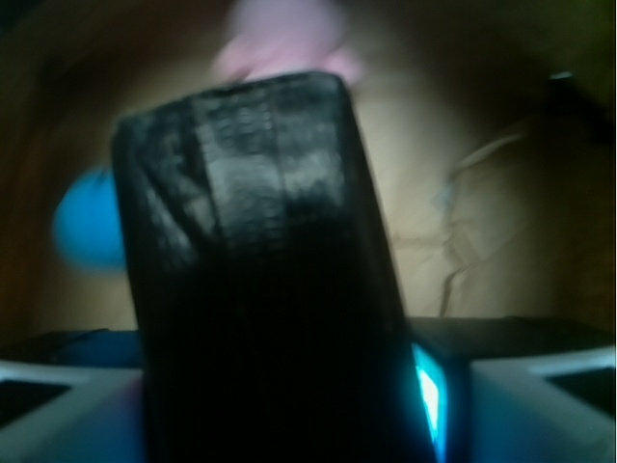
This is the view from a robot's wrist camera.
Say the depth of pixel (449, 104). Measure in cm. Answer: 15.0 centimetres
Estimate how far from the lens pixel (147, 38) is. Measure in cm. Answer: 14.1 centimetres
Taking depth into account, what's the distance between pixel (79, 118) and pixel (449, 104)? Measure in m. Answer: 0.181 metres
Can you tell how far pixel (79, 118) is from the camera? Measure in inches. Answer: 5.9 inches
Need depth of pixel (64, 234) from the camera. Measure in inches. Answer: 4.6 inches
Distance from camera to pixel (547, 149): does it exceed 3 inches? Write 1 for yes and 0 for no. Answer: 1
